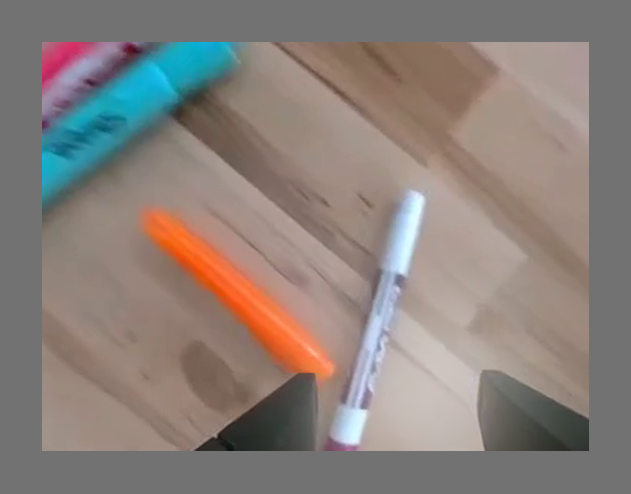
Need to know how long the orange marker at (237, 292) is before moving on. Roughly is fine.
Around 0.09 metres.
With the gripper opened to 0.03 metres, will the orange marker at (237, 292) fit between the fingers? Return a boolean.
True
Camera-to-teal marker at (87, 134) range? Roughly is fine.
Around 0.17 metres.
